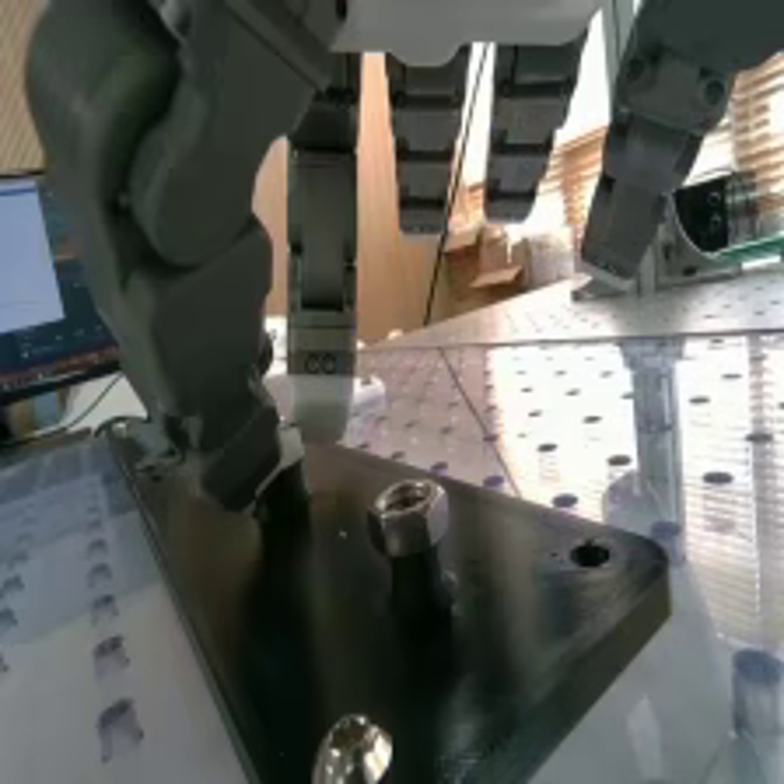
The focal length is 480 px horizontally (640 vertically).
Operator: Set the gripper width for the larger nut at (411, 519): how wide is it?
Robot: 13 mm
